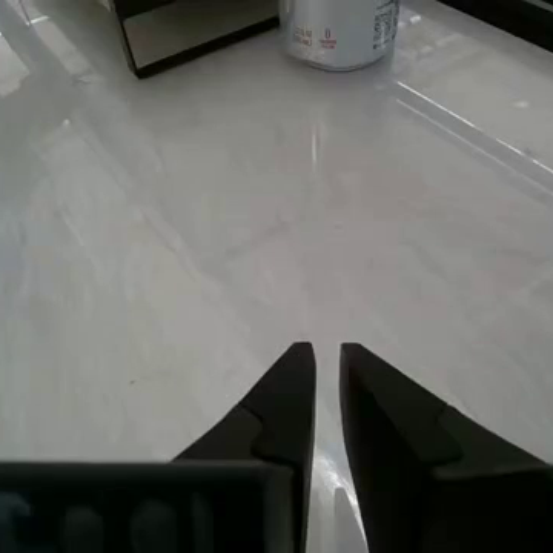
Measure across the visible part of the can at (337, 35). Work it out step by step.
True size ~ 6.1 cm
Opposite edges: (283, 35), (395, 35)
Size in pixels = 395 - 283 = 112 px
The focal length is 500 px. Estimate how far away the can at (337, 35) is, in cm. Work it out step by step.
Depth = focal length * true size / size in pixels = 500 * 6.1 / 112 = 27.2 cm
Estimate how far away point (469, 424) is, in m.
0.069
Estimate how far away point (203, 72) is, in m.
0.275
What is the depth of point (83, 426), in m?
0.148
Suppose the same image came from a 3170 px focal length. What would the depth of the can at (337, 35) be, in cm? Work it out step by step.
Depth = focal length * true size / size in pixels = 3170 * 6.1 / 112 = 172.7 cm
